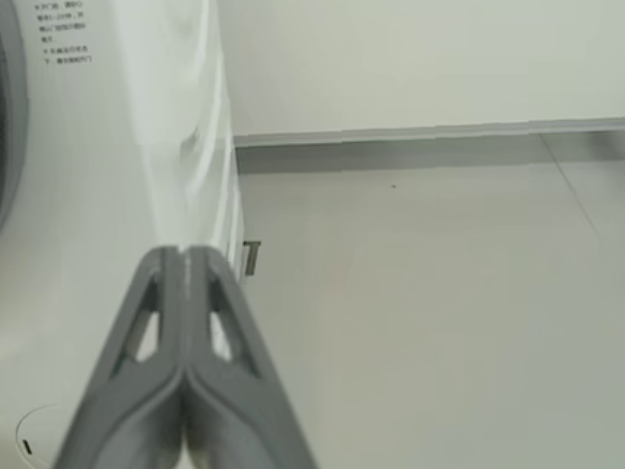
Input: Which object, pixel (399,355) or pixel (584,440), has more distance to the camera?
A: pixel (399,355)
B: pixel (584,440)
Output: A: pixel (399,355)
Input: Pixel (91,183) is how far from the camera?
A: 90.4 centimetres
B: 363.6 centimetres
C: 181.3 centimetres
D: 45.1 centimetres
Output: D: 45.1 centimetres
Input: What's the range from the camera to pixel (389,24)?
A: 99.2 centimetres
B: 187.4 centimetres
Output: A: 99.2 centimetres
Input: Judge whether pixel (454,352) lies more than 55 centimetres away from the camera.
A: No
B: Yes
Output: B: Yes
Input: Let me know the depth of pixel (75,249).
A: 47.5 centimetres
B: 24.3 centimetres
C: 12.4 centimetres
Output: A: 47.5 centimetres
Input: If I'm looking through this camera, how far away is pixel (319,241)?
A: 219.4 centimetres
B: 100.2 centimetres
Output: B: 100.2 centimetres
Input: distance pixel (454,352) and pixel (319,241)
A: 42.8 centimetres
B: 66.6 centimetres
C: 27.5 centimetres
D: 103.7 centimetres
Output: C: 27.5 centimetres
